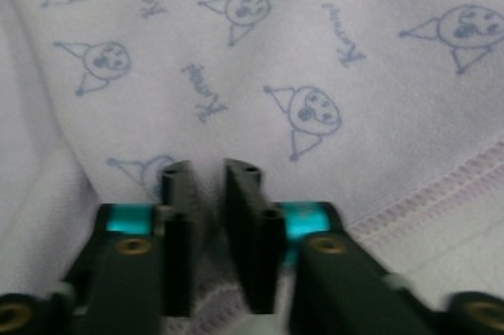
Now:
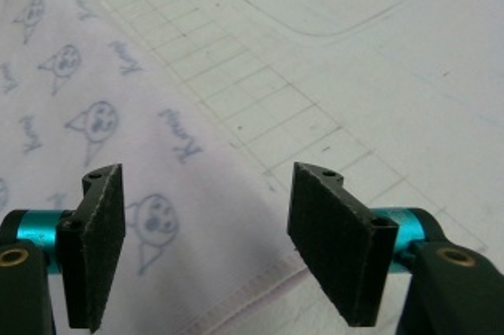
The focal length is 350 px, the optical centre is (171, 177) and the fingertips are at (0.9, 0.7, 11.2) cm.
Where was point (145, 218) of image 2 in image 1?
[298, 108]
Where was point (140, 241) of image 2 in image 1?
[292, 128]
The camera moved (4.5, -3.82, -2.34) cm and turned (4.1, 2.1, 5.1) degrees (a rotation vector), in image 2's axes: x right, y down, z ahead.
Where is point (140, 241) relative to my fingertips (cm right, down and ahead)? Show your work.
Match in image 1: (292, 128)
Lens distortion: small
Corrected for the turn = (292, 128) rotated by (-4.1, -2.1, -5.1) degrees = (273, 144)
Shift in x = 273 - 140 = 133 px
Pixels from centre = 273 - 171 = 102 px
Depth = (focal length · move right - pixels from centre · move ahead) / shift = (350 · 4.5 - 102 · (-2.34)) / 133 = (1575 - (-238.68)) / 133 = 1813.68 / 133 = 13.6 cm
Right of the camera = (x - centre x) · depth / focal length = (140 - 171) · 13.6 / 350 = -1.2 cm
Down from the camera = (y - centre y) · depth / focal length = (241 - 177) · 13.6 / 350 = 2.5 cm
From the fingertips = (right, down, depth) - fingertips = (-1.2, 2.5, 13.6) - (0.9, 0.7, 11.2) = (-2.1, 1.8, 2.4) cm
Between the fingers? no
